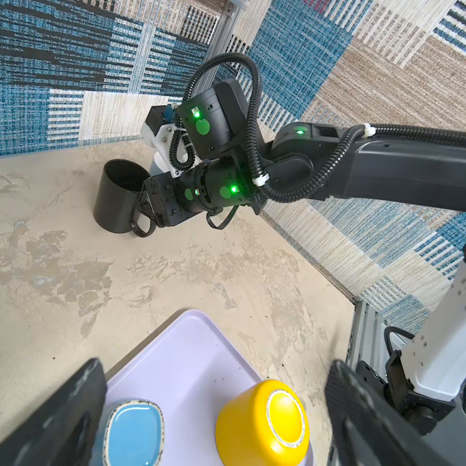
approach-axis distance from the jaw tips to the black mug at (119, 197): 33 centimetres
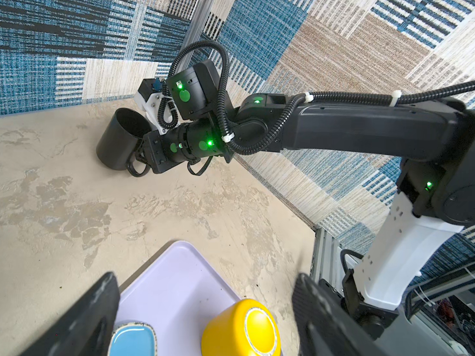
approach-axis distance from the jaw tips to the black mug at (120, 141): 32 centimetres
